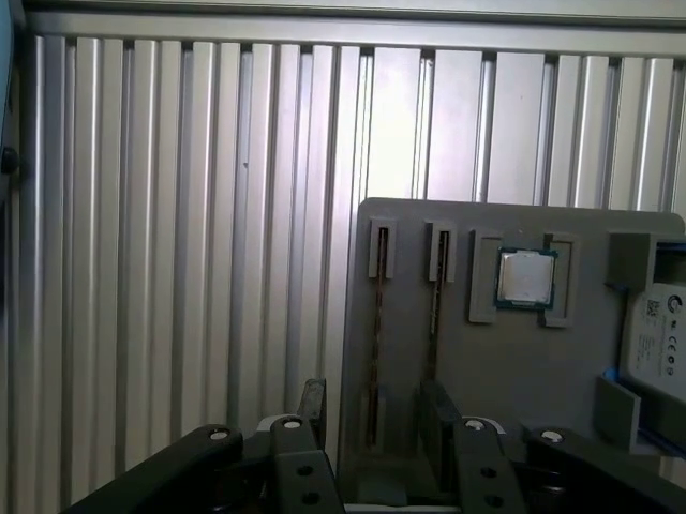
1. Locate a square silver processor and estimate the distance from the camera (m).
(525, 278), 0.26 m
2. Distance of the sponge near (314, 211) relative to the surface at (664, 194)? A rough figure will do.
I can't tell, because I don't see any sponge.
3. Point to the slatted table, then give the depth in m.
(162, 269), 0.29 m
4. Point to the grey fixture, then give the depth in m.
(515, 375), 0.27 m
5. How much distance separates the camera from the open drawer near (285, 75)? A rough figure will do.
I don't see the open drawer anywhere in the frame.
